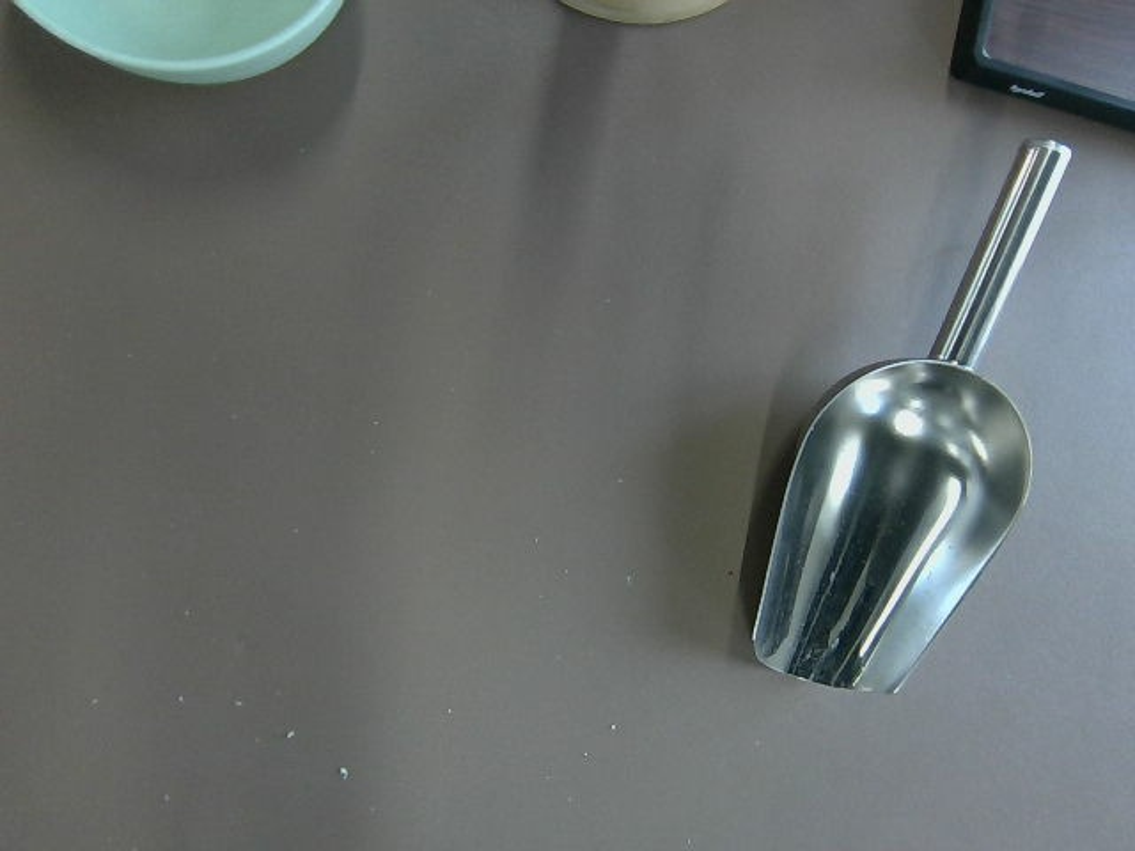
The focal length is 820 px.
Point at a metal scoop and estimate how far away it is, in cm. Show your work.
Position in the image: (908, 486)
Endpoints: (867, 373), (1027, 482)
Apparent size = √((1027 - 867)² + (482 - 373)²) = 194 px
Physical size ≈ 8.0 cm
Depth = focal length × physical size / apparent size = 820 × 8.0 / 194 = 33.8 cm
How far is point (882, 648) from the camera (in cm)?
34.5
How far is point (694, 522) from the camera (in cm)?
35.8
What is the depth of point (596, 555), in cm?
35.2
